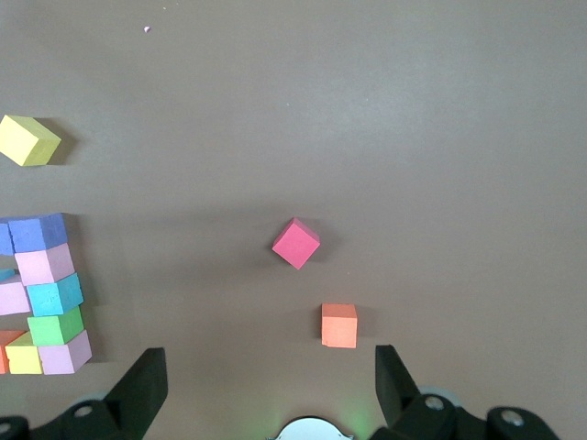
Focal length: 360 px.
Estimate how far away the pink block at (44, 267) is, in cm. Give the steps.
Physical span ≈ 6.0 cm
Opposite edges: (41, 250), (48, 283)
Apparent span = √((48 − 41)² + (283 − 250)²) = 34 px
Distance = focal length × physical span ÷ apparent span = 360 × 6.0 ÷ 34 = 63.5 cm
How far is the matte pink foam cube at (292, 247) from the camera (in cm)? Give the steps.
Physical span ≈ 6.8 cm
Opposite edges: (284, 259), (308, 228)
Apparent span = √((308 − 284)² + (259 − 228)²) = 39 px
Distance = focal length × physical span ÷ apparent span = 360 × 6.8 ÷ 39 = 62.8 cm
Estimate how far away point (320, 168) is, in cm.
63.8
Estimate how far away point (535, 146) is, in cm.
61.4
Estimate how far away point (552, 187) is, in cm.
62.7
